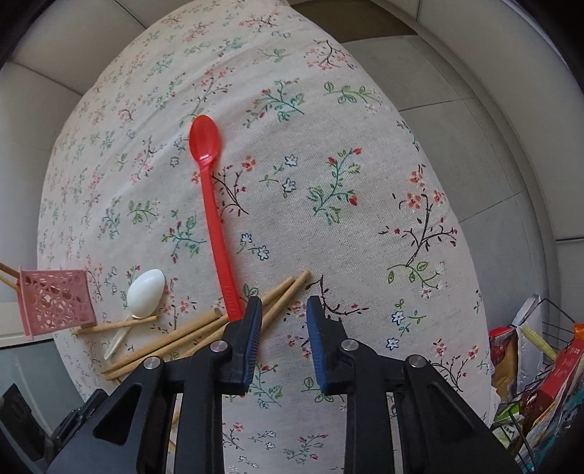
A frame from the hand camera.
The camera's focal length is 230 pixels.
- How far apart, point to point, are pixel [164, 169] and pixel [389, 273] in metres? Reply in plain English.
- Pixel [389, 273] lies at a distance from pixel [164, 169] of about 0.197 m.
- Range to pixel [277, 394] in metres? Reply in plain English.
- The range from the camera to pixel [277, 394] is 0.143 m.
- What depth would a depth sensor at the camera report for pixel [389, 273] in metres? Reply in plain English.
- Measured from the camera, pixel [389, 273] is 0.129 m away.
- What's the range from the camera to pixel [136, 399] in metres? Reply in plain English.
- Pixel [136, 399] sits 0.052 m from the camera.
- Depth estimate for pixel [164, 169], please. Report lengths in metres. Reply in plain English.
- Pixel [164, 169] lies at roughly 0.171 m from the camera.
- Report the depth value at pixel [195, 364]. Report lengths in metres. Reply in plain English.
- Seen from the camera, pixel [195, 364] lies at a depth of 0.067 m.
